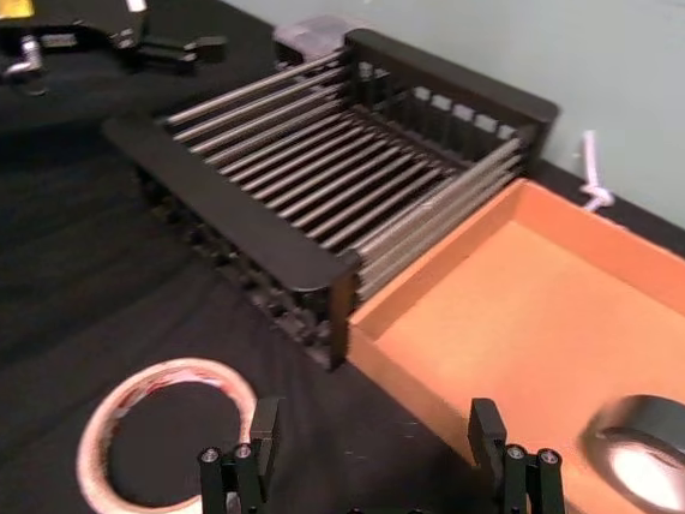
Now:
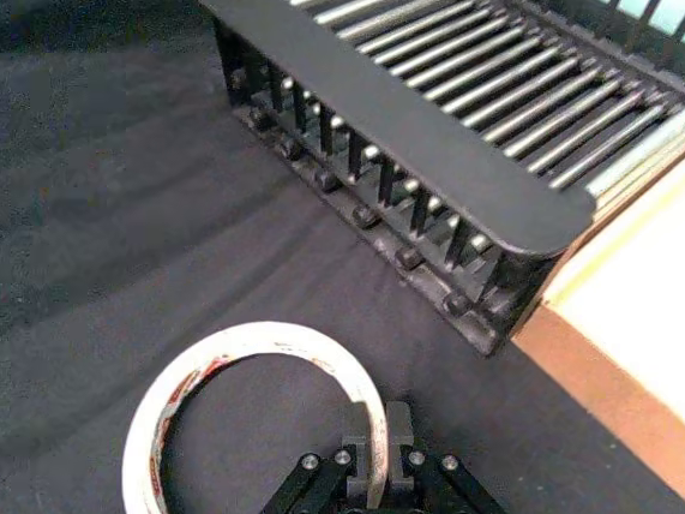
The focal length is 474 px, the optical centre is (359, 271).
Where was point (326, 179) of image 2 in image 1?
[217, 256]
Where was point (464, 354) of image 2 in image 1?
[315, 371]
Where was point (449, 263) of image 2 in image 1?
[297, 308]
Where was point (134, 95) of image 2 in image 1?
[72, 203]
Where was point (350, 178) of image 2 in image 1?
[231, 254]
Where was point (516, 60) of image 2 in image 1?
[368, 158]
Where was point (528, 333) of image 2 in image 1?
[353, 350]
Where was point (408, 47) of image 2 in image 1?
[285, 154]
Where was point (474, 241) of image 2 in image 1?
hidden
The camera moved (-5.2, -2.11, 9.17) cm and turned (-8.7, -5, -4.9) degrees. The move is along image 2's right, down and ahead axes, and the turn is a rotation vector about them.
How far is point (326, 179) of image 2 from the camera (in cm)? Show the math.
Match in image 1: (217, 256)
Lens distortion: small
Corrected for the turn = (217, 256) rotated by (8.7, 5, 4.9) degrees = (264, 174)
Disparity in x = 264 - 326 = -62 px
Pixels from centre = 264 - 359 = -95 px
Depth = (focal length * move right - pixels from centre * move ahead) / disparity = (474 * (-5.2) - (-95) * 9.17) / (-62) = (-2464.8 - (-871.15)) / (-62) = -1593.65 / (-62) = 25.7 cm
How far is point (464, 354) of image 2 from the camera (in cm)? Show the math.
Match in image 1: (315, 371)
Lens distortion: small
Corrected for the turn = (315, 371) rotated by (8.7, 5, 4.9) degrees = (352, 295)
Disparity in x = 352 - 464 = -112 px
Pixels from centre = 352 - 359 = -7 px
Depth = (focal length * move right - pixels from centre * move ahead) / disparity = (474 * (-5.2) - (-7) * 9.17) / (-112) = (-2464.8 - (-64.19)) / (-112) = -2400.61 / (-112) = 21.4 cm
